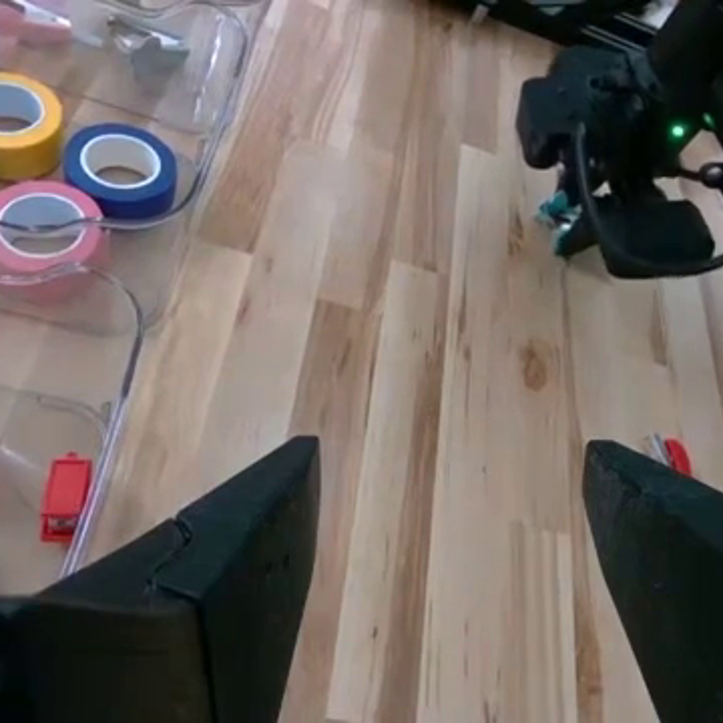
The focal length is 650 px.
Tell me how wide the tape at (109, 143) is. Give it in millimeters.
I'd put it at 62 mm.
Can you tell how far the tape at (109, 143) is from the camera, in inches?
Its depth is about 15.2 in.
